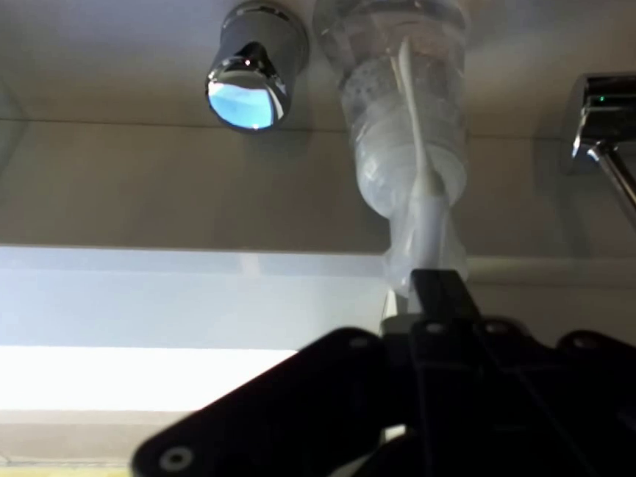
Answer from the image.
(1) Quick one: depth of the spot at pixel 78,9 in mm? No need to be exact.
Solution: 287
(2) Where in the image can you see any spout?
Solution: 429,207
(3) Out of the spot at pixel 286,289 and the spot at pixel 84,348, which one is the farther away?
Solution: spot at pixel 84,348
